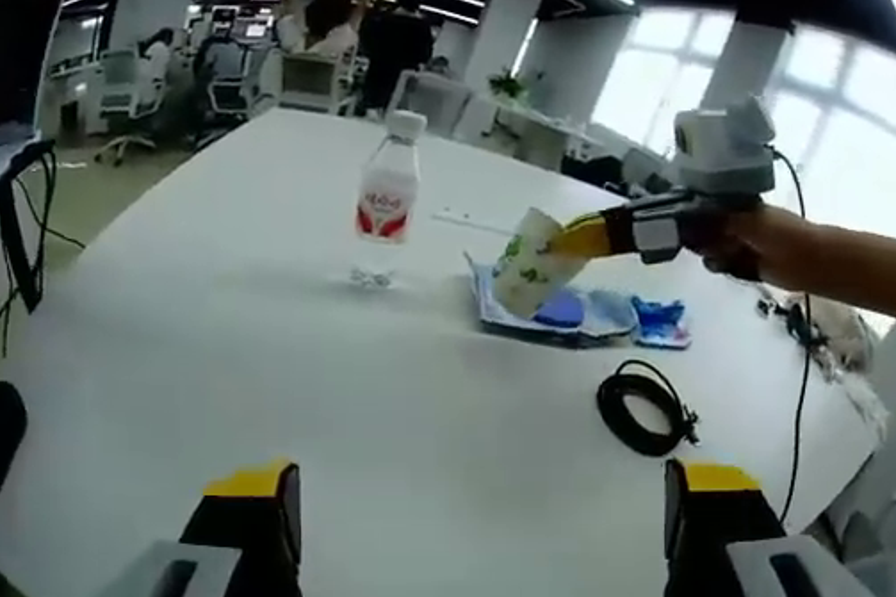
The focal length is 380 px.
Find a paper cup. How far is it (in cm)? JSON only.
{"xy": [531, 273], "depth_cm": 29.7}
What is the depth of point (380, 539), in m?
0.19
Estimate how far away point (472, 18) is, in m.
4.76
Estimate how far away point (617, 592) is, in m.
0.19
